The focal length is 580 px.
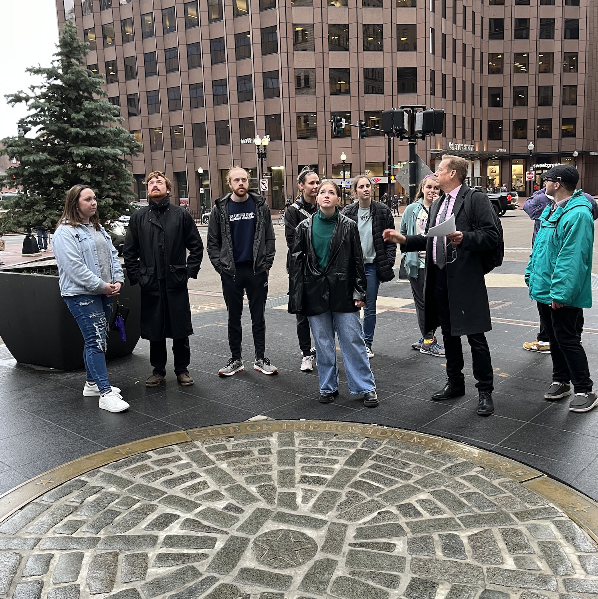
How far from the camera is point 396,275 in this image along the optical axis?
1414cm

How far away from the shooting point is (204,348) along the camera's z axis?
24.8 feet

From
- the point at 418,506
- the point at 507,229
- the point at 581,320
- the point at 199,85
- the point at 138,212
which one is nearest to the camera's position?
the point at 418,506

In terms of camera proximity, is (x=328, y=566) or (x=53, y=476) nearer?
(x=328, y=566)

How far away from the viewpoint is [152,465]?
414 cm

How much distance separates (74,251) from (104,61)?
59758mm

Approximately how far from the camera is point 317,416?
4996 mm

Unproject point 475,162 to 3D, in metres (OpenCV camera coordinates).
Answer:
(19.09, -14.78, 63.26)

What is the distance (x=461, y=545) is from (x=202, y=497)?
5.12 feet

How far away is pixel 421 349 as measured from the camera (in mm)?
6950

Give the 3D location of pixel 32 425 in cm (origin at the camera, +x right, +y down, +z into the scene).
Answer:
(-229, 108, 503)

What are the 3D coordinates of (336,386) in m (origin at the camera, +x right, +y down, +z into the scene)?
(0.36, 0.82, 5.51)

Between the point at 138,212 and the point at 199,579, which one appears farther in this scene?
the point at 138,212

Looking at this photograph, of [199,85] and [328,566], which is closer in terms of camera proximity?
[328,566]

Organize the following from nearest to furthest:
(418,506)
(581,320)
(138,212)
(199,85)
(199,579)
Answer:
1. (199,579)
2. (418,506)
3. (581,320)
4. (138,212)
5. (199,85)

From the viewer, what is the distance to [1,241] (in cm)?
2068

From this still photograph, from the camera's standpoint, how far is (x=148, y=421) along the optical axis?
505 centimetres

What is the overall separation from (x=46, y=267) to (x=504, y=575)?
650 cm

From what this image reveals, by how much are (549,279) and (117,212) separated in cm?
730

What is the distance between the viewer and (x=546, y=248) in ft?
17.0

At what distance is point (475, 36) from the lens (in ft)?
202

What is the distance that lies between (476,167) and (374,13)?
68.0ft

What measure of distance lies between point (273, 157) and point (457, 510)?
5087cm
